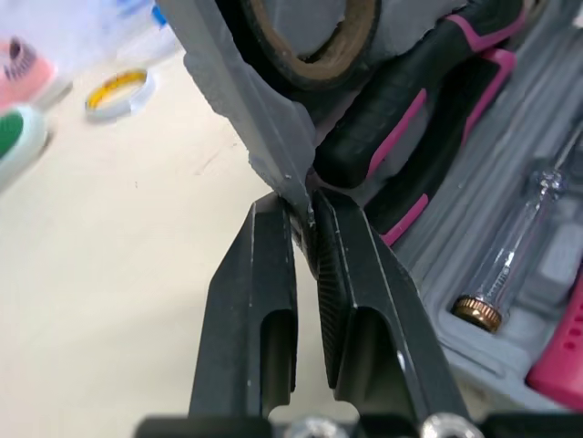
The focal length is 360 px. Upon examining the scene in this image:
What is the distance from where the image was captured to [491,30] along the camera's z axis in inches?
4.63

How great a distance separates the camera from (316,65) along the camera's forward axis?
0.081 meters

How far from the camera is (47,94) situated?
0.481 meters

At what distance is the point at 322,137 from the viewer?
0.307 ft

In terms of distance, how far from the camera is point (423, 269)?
0.133m

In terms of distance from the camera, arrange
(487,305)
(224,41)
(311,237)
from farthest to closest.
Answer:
1. (487,305)
2. (311,237)
3. (224,41)

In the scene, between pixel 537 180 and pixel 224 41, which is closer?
pixel 224 41

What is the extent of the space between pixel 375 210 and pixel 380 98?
0.117ft

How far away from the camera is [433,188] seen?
12.1 cm

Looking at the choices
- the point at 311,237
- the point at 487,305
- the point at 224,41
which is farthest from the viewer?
the point at 487,305

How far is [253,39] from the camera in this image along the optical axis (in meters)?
0.066

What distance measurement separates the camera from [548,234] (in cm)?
13.1

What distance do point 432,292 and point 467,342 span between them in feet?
0.066

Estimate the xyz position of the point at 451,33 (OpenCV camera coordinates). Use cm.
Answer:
(4.7, -5.5, 10.5)

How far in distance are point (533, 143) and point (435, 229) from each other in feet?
0.205

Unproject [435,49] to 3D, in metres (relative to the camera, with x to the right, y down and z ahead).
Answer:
(0.042, -0.049, 0.102)

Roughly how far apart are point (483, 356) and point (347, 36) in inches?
4.01

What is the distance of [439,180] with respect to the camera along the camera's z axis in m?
0.122

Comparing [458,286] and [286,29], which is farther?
[458,286]

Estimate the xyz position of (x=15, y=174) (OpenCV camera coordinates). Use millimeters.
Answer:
(-292, -46, 372)

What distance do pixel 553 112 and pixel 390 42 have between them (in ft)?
0.362

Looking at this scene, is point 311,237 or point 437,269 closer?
point 311,237

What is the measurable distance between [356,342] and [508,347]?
79mm
